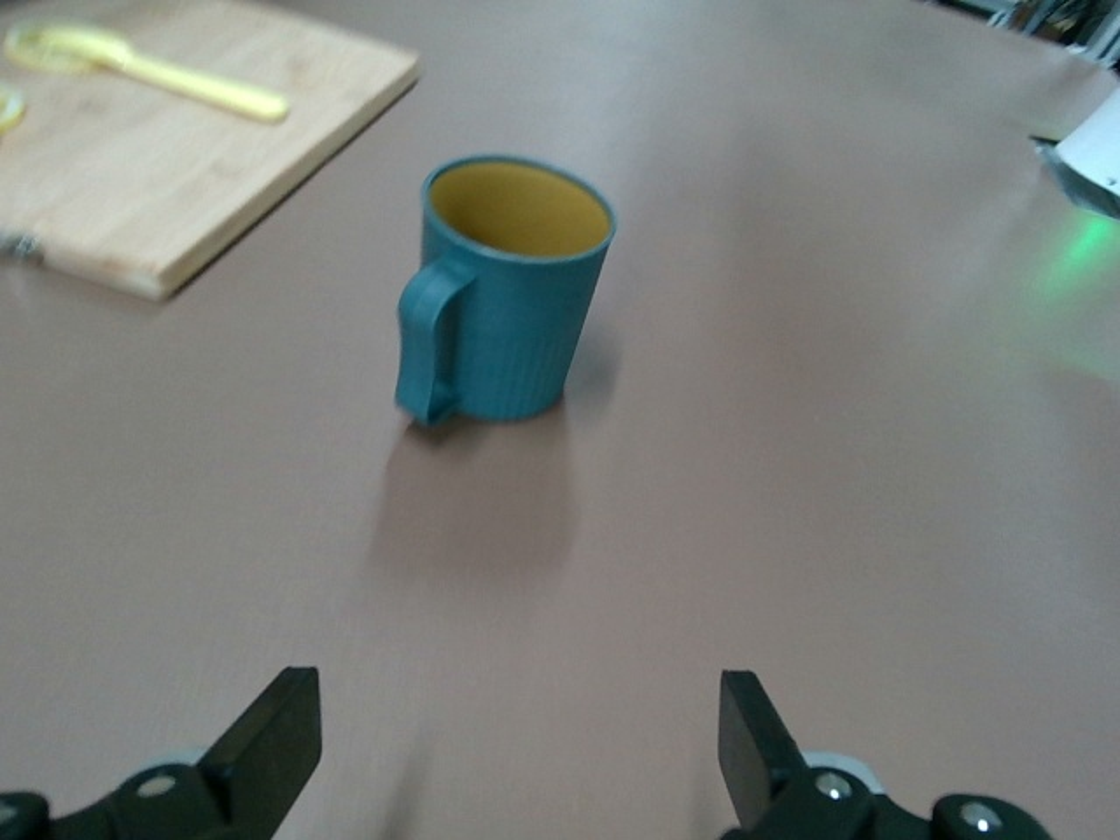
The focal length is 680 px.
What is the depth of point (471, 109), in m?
0.544
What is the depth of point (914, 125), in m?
0.760
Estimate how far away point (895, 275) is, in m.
0.508
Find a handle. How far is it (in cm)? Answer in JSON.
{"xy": [426, 394], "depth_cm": 27.7}
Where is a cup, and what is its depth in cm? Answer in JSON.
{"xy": [518, 231], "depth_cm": 31.7}
